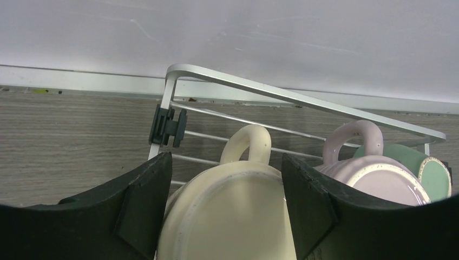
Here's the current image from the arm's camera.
To be in line with the cream mug seen at (x=233, y=216), the fingertips should slide 0.4 cm right.
Distance from the claw tips to the pale green mug seen at (x=427, y=168) is estimated at 19.8 cm.
Centering the tool tip on the mauve mug seen at (x=379, y=181) calls for a sideways translation of 11.1 cm right.
The mauve mug seen at (x=379, y=181) has a depth from the camera of 16.8 cm.
